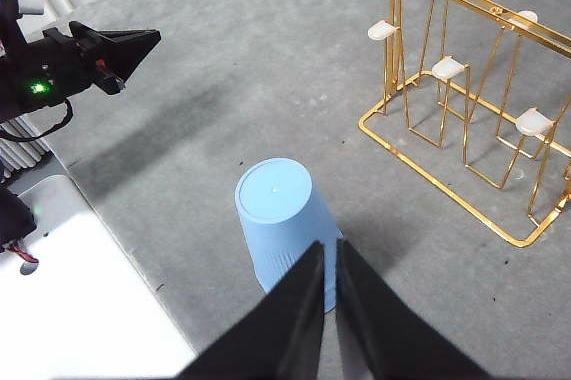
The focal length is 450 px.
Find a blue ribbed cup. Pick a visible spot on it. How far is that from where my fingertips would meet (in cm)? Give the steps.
Where the fingertips would meet: at (331, 255), depth ~ 12.3 cm
Blue ribbed cup: at (283, 211), depth ~ 31.5 cm
Ahead = object depth - fingertip depth = 31.5 - 12.3 = 19.2 cm
Right of the fingertips ~ -3.2 cm
Down from the fingertips ~ 1.5 cm
Distance = sqrt(ahead**2 + right**2 + down**2) = sqrt(19.2**2 + (-3.2)**2 + 1.5**2) = 19.5 cm
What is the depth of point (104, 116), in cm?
60.3
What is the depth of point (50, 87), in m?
0.423
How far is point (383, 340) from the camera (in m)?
0.075
